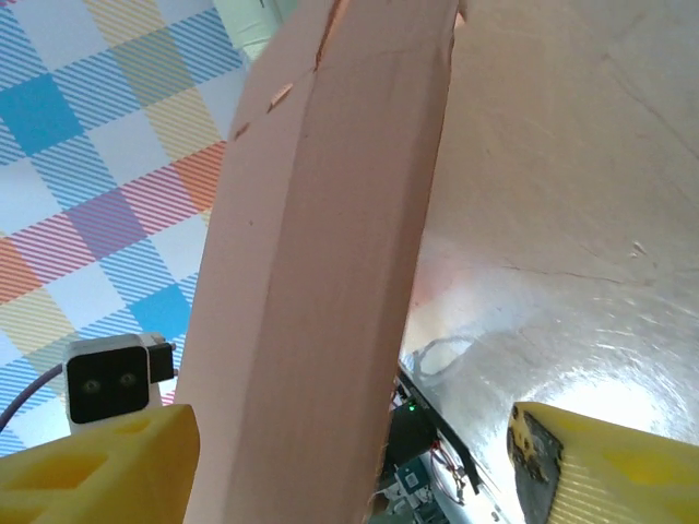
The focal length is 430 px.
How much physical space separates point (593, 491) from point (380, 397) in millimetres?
45

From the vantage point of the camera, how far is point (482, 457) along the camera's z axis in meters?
0.38

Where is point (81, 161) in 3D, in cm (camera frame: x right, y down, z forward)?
(-39.3, -15.3, 63.6)

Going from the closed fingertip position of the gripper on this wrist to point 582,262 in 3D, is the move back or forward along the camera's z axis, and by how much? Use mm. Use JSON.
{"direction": "forward", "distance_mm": 39}

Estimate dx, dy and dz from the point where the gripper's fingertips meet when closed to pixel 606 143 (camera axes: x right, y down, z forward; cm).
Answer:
(6.2, -6.4, 1.0)

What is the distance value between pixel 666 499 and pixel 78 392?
262 millimetres

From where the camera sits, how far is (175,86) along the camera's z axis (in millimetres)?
646

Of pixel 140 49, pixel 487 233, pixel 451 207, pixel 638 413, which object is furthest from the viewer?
pixel 140 49

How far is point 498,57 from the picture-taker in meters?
0.12

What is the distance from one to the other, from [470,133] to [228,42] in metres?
0.61

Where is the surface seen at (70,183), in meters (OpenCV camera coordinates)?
(-0.412, -0.120, 0.639)

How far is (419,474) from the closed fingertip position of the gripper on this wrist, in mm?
904

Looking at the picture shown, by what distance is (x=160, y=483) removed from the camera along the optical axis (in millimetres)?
77

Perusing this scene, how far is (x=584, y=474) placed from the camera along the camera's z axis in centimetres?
6.4

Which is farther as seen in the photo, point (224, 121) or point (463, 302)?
point (224, 121)

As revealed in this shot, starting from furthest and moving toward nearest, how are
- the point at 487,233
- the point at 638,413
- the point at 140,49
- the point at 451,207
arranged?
the point at 140,49
the point at 451,207
the point at 487,233
the point at 638,413

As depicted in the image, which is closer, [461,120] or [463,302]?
[461,120]

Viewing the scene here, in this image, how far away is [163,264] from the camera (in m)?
0.71

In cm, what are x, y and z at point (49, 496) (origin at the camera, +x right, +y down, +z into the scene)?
(-4.1, 3.2, 5.9)

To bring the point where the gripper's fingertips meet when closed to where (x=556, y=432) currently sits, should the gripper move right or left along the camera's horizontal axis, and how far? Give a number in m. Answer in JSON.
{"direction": "right", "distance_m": 0.036}

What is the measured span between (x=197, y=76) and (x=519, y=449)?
2.293ft

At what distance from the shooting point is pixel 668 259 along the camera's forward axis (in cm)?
10.2

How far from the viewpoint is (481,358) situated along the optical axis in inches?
10.25

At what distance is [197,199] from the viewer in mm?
696

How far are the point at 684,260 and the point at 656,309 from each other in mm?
20

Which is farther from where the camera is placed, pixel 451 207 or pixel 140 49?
pixel 140 49

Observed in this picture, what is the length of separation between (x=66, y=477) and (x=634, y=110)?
0.435ft
